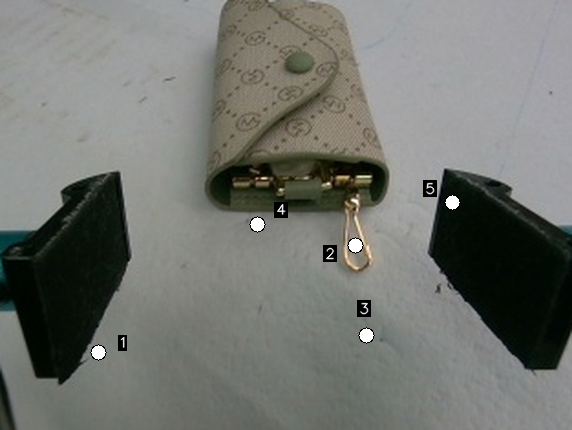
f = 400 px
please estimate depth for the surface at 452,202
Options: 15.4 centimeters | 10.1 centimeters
10.1 centimeters
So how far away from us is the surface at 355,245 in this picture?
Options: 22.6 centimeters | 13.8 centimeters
13.8 centimeters
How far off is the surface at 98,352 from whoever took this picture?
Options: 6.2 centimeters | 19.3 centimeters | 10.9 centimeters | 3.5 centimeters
10.9 centimeters
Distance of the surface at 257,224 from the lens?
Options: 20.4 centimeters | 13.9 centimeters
13.9 centimeters
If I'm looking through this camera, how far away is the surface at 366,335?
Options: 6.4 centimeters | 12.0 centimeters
12.0 centimeters
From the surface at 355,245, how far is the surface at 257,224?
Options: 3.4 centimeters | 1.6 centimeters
3.4 centimeters
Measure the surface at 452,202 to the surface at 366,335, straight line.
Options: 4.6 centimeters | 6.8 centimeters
4.6 centimeters
